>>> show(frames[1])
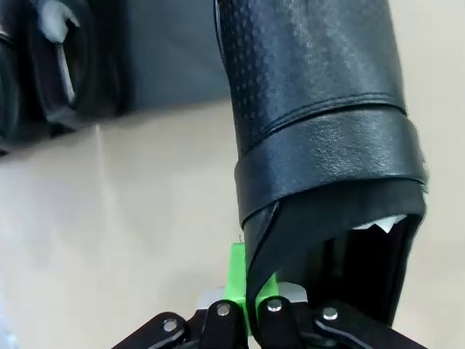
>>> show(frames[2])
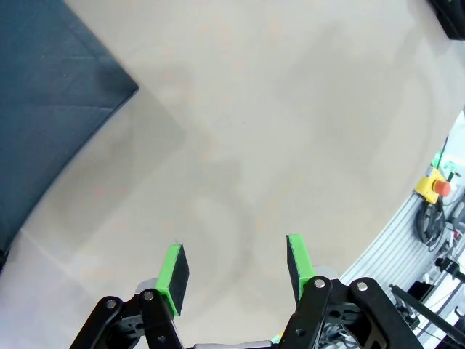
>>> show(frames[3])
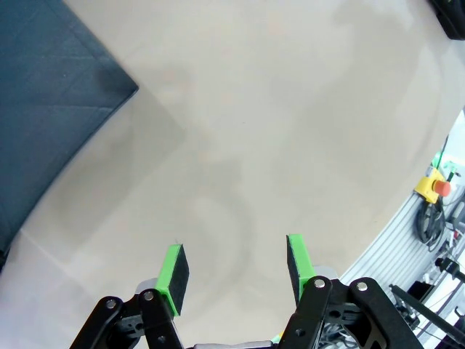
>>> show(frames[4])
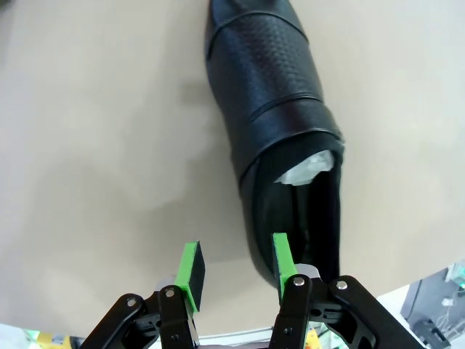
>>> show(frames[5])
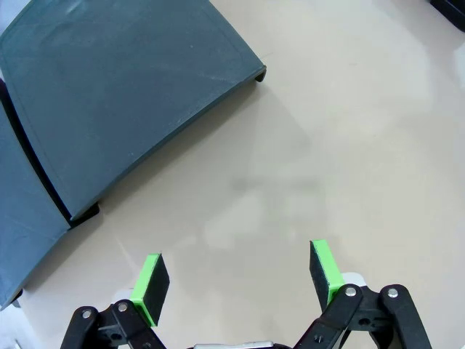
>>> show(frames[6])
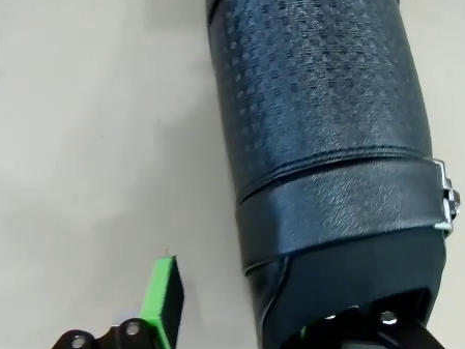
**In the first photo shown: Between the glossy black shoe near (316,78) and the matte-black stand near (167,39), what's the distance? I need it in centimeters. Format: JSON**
{"estimate_cm": 27.2}

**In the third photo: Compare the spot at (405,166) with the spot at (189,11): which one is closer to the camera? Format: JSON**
{"estimate": "spot at (189,11)"}

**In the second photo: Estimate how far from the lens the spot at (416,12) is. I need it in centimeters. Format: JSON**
{"estimate_cm": 30.9}

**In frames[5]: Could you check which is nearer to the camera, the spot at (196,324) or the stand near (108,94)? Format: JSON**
{"estimate": "stand near (108,94)"}

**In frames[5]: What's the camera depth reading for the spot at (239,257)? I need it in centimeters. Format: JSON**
{"estimate_cm": 24.2}

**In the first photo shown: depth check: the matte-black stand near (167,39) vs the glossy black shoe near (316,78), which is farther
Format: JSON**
{"estimate": "matte-black stand"}

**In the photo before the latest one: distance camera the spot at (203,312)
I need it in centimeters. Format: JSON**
{"estimate_cm": 24.2}

